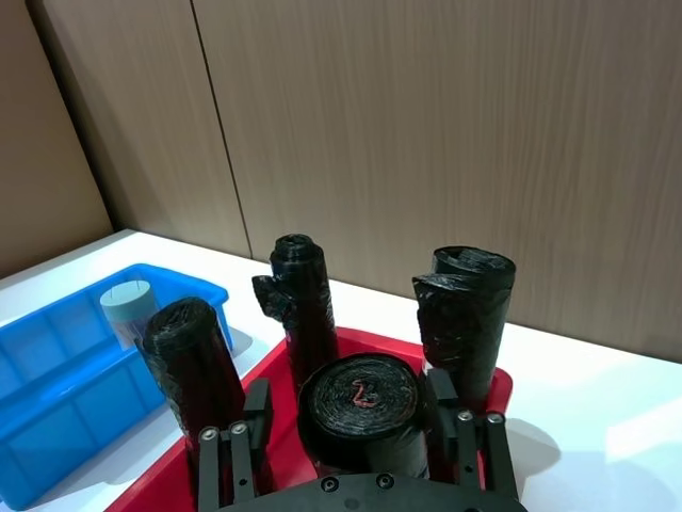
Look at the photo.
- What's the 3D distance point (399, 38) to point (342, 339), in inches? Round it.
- Straight line: 11 in.
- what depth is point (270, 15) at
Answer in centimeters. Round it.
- Close to 46 cm.
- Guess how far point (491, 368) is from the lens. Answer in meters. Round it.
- I'd estimate 0.25 m.
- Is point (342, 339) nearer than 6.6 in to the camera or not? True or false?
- false
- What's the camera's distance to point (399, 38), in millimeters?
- That's 390 mm.
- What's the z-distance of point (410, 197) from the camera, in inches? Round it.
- Depth: 18 in.
